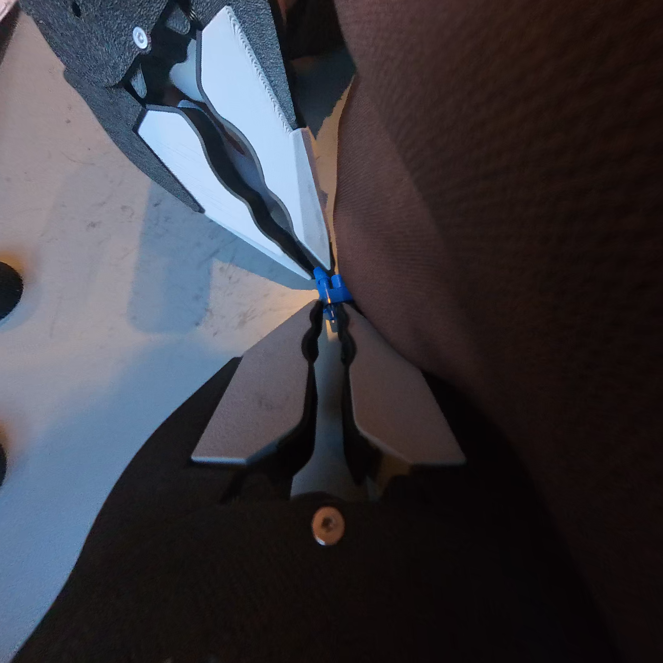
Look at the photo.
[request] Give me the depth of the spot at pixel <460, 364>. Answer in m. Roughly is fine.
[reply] 0.07
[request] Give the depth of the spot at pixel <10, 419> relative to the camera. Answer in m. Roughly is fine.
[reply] 0.15
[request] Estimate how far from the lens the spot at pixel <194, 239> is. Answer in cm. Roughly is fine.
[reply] 18
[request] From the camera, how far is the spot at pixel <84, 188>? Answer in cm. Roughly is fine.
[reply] 19
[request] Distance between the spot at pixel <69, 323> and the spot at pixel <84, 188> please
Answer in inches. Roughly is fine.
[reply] 4
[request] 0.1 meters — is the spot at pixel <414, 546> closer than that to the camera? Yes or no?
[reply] yes
